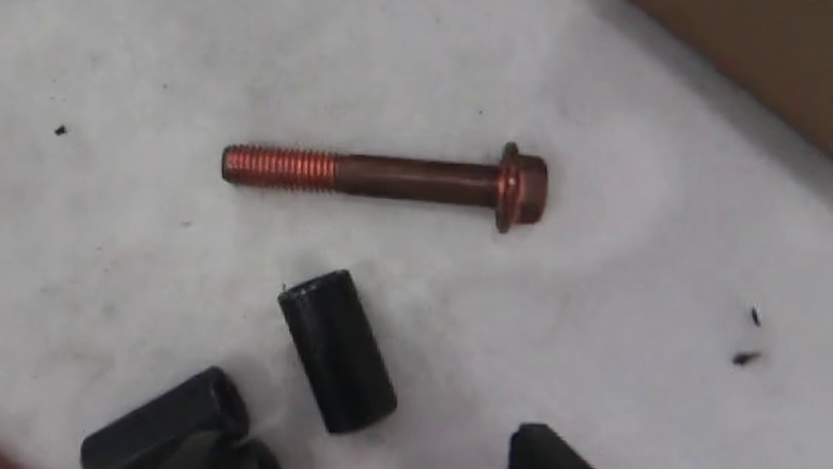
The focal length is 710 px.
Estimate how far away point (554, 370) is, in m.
0.173
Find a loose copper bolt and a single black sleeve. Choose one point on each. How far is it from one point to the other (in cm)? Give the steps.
Loose copper bolt: pixel (386, 177), depth ≈ 15.9 cm
Single black sleeve: pixel (338, 351), depth ≈ 15.7 cm
Offset across the image ≈ 4.0 cm
Depth offset = 15.9 - 15.7 = 0.2 cm
Distance = sqrt(offset across the image^2 + depth offset^2) = sqrt(4.0^2 + 0.2^2) = 4.0 cm
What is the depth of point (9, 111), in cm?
16.2
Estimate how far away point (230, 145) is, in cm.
16.4
